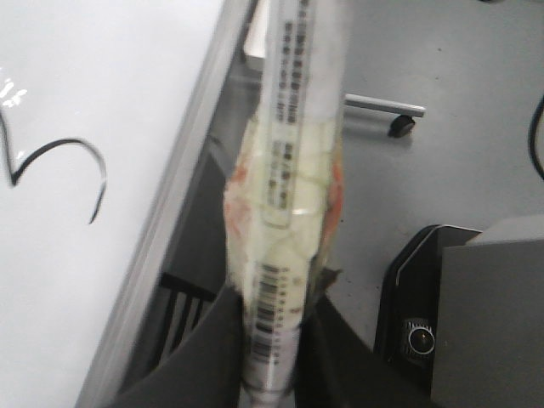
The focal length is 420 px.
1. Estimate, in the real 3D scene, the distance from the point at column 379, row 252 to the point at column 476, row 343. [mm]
Roughly 415 mm in a straight line.
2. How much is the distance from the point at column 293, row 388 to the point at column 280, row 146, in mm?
My estimate is 59 mm.
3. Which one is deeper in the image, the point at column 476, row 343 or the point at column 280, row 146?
The point at column 476, row 343 sits farther back.
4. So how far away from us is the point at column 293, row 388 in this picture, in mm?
99 mm from the camera.
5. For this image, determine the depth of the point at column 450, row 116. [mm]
That's 1172 mm.
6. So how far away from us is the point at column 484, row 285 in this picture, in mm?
The camera is 676 mm from the point at column 484, row 285.
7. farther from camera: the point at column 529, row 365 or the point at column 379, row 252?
That's the point at column 379, row 252.
